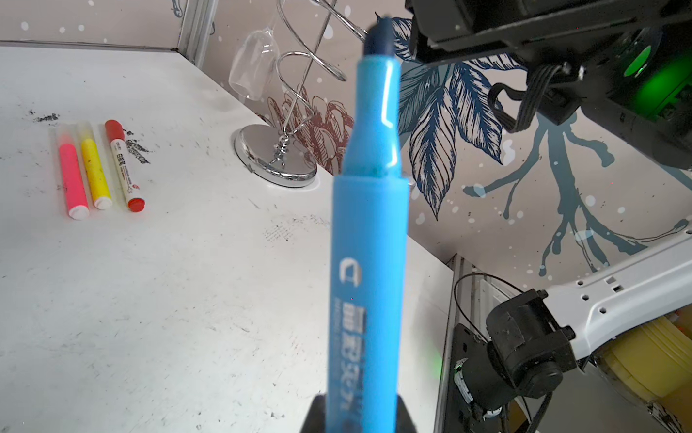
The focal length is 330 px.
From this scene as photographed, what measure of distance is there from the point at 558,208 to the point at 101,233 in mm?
692

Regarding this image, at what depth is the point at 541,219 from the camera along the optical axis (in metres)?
0.614

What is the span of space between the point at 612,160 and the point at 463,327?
14.42 inches

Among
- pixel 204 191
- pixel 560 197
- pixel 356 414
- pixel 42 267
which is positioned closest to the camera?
pixel 356 414

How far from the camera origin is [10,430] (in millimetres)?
207

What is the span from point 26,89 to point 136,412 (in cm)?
40.3

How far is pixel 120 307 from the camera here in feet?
0.949

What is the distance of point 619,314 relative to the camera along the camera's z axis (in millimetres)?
316

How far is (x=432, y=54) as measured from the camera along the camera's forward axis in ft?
0.493

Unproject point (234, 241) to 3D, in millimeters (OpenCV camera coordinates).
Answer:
(-138, 29, 410)

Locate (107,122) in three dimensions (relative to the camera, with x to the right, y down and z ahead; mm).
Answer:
(-300, -110, 423)

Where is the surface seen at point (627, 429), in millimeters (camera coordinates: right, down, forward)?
(490, 348, 548)

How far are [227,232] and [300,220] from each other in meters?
0.123

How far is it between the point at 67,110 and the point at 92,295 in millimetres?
267

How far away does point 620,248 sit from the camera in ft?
1.919

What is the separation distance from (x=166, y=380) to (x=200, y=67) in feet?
2.285

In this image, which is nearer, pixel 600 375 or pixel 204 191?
pixel 204 191

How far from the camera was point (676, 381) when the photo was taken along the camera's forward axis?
0.569 metres

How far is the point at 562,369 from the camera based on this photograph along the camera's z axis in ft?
1.082

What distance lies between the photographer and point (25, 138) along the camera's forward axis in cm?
36.2

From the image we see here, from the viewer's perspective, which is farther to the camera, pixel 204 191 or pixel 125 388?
pixel 204 191

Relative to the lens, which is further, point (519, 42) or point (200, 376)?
point (200, 376)

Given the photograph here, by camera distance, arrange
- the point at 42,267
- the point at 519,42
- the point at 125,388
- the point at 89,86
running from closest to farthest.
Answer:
1. the point at 519,42
2. the point at 125,388
3. the point at 42,267
4. the point at 89,86
